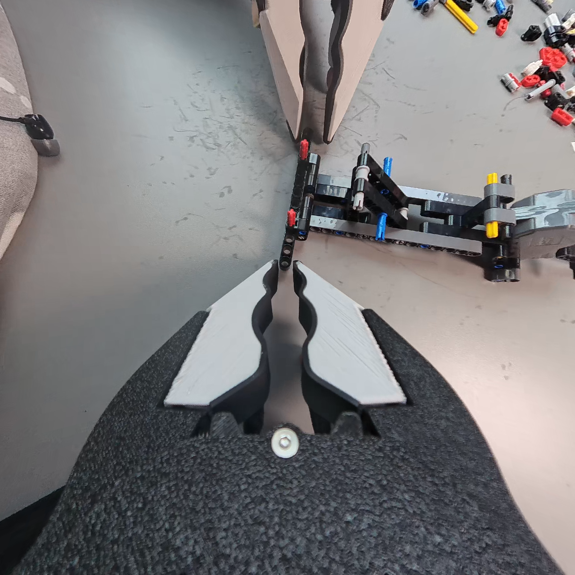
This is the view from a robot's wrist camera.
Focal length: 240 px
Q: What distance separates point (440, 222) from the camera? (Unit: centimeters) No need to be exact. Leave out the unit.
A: 17
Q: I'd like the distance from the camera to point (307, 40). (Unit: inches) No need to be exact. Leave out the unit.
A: 8
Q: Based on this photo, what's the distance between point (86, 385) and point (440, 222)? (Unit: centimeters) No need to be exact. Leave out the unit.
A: 25
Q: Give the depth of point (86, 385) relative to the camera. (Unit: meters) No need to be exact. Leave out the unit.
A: 0.13
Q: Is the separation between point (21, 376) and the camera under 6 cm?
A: no
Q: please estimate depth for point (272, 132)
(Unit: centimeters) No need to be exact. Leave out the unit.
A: 18
